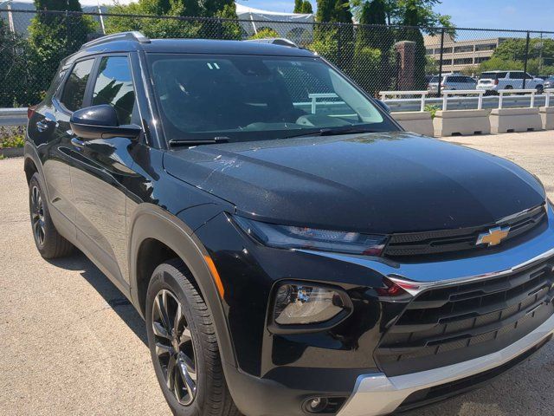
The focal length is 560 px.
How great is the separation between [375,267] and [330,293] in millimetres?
189

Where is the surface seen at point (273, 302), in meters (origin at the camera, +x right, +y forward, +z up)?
(-0.01, 2.02, -0.34)

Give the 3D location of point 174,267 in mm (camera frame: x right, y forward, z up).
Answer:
(-468, 2547, -271)

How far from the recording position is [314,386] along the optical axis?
2.01 metres

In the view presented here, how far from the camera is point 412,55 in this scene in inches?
778

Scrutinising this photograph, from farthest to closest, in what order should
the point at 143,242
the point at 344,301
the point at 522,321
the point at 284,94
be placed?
the point at 284,94 > the point at 143,242 > the point at 522,321 > the point at 344,301

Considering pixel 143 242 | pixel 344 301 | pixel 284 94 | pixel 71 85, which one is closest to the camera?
pixel 344 301

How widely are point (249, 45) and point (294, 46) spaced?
537 millimetres

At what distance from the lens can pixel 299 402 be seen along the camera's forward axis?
2035 millimetres

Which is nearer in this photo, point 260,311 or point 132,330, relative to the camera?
point 260,311

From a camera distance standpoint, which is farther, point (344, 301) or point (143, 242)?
point (143, 242)

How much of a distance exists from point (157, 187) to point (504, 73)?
136 ft

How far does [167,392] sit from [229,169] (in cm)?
116

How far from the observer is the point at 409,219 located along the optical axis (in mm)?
2166

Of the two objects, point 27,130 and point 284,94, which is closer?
point 284,94

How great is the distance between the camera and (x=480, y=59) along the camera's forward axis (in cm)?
5928

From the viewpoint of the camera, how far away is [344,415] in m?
2.06

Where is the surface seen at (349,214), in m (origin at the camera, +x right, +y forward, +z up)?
(0.28, 2.15, -0.02)

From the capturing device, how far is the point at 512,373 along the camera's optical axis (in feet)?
10.4

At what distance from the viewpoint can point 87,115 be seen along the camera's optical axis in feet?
9.99

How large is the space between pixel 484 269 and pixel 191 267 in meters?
1.17

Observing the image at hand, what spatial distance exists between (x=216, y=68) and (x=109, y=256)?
1.35 meters

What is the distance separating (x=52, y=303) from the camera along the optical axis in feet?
13.8
